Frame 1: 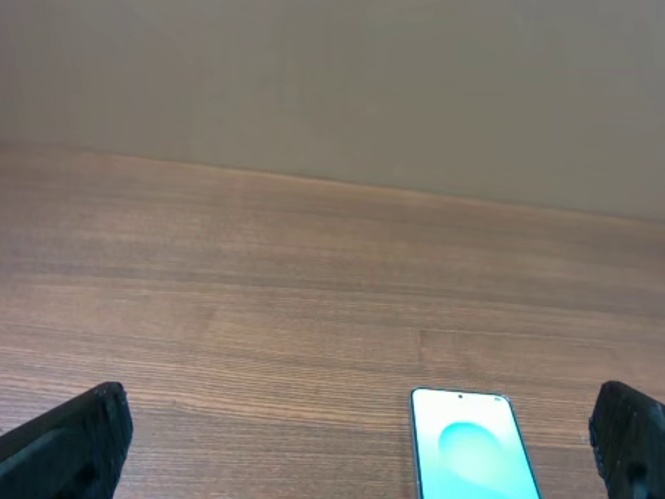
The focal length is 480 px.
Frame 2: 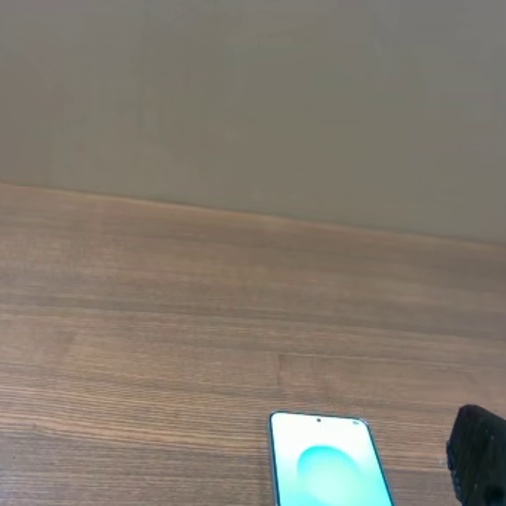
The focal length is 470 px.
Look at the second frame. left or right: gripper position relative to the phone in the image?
Left
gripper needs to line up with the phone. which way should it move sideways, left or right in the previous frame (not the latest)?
Right
